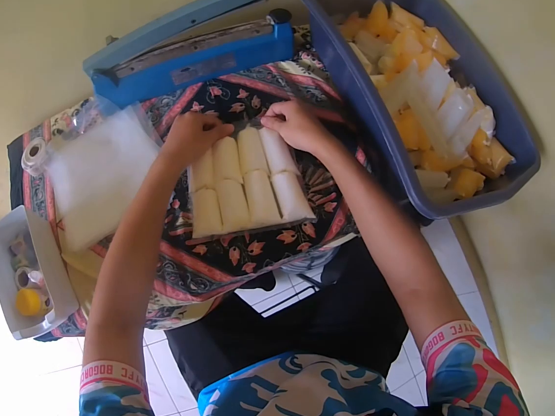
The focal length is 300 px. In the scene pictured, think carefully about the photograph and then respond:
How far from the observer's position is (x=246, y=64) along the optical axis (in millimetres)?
540

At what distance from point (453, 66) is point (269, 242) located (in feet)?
1.863

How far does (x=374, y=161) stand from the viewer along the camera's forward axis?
0.517m

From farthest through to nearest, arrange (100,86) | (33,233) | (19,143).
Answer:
(19,143) → (100,86) → (33,233)

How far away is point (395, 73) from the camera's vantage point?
51.2 cm

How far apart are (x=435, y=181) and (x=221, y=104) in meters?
0.402

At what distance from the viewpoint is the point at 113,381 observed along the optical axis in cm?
23.4

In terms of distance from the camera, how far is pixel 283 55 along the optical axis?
0.551 meters

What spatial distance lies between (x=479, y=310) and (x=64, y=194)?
118.5 cm

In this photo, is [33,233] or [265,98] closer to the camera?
[33,233]

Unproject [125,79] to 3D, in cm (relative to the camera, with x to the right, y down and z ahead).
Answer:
(-26.6, -23.2, 45.1)

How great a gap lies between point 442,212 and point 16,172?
78.3cm

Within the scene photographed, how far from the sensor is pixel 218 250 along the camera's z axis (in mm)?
454

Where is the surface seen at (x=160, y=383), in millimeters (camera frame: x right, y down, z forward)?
(-442, 713, 985)

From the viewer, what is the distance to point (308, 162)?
0.508m

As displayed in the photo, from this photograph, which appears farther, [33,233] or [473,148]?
[473,148]

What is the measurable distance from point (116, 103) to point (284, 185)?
353 millimetres

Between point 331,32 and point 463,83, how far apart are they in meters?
0.346

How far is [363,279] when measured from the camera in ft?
2.257

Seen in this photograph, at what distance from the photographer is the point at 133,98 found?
0.493 m

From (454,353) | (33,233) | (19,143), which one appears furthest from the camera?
(19,143)

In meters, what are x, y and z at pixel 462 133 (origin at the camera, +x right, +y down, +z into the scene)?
(0.333, -0.126, 0.449)
